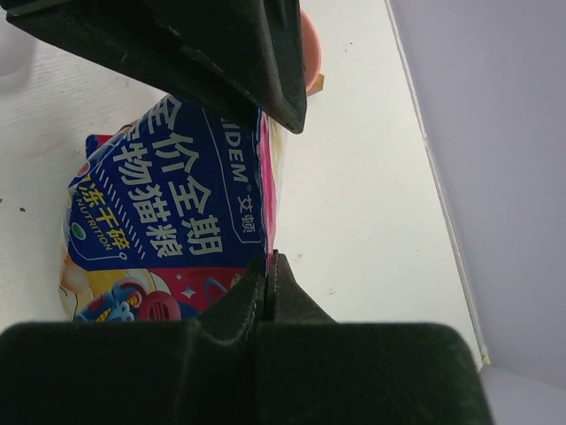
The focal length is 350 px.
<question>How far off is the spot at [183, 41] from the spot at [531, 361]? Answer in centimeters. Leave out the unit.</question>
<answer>91.7</answer>
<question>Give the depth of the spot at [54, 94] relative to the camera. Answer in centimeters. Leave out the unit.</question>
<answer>33.3</answer>
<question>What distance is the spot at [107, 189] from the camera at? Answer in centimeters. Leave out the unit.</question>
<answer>18.0</answer>
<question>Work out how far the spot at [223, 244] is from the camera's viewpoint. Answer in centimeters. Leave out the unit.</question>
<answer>17.2</answer>
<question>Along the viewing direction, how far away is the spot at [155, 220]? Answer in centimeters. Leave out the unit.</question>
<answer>18.0</answer>
